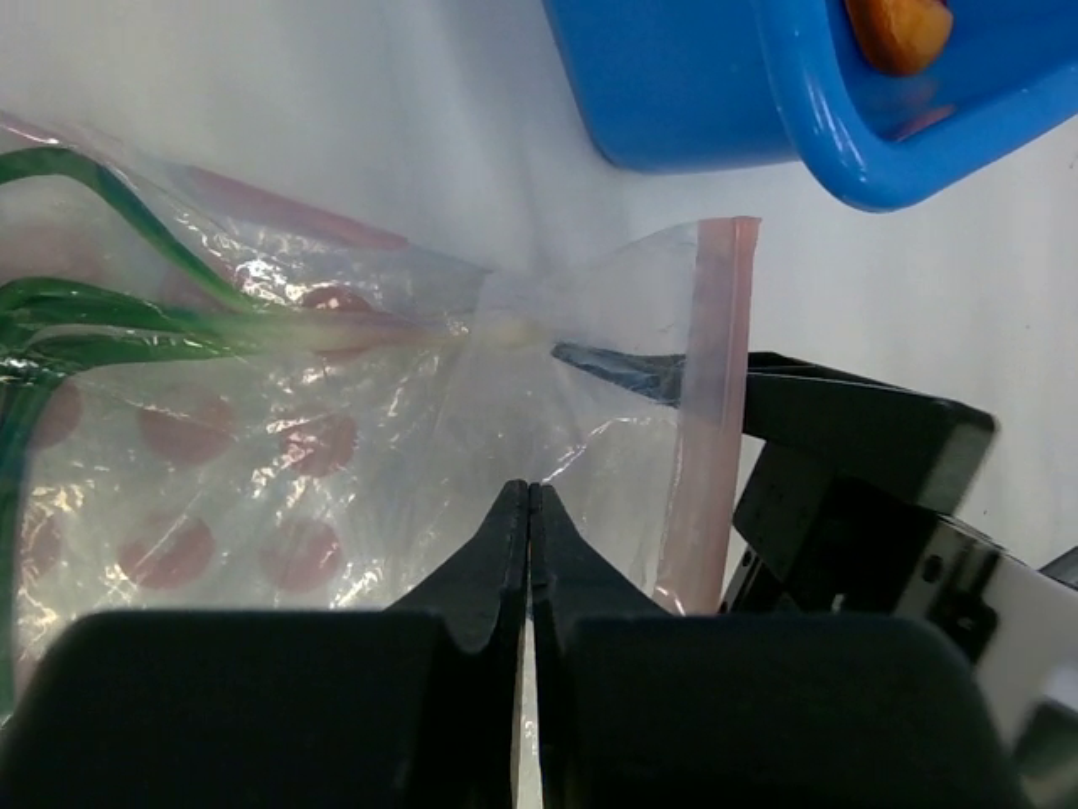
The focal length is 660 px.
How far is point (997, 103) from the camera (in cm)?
19.4
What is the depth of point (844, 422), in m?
0.146
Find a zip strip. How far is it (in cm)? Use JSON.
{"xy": [716, 388], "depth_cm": 17.1}
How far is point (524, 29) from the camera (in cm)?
25.0
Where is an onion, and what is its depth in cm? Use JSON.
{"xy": [101, 312], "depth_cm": 18.9}
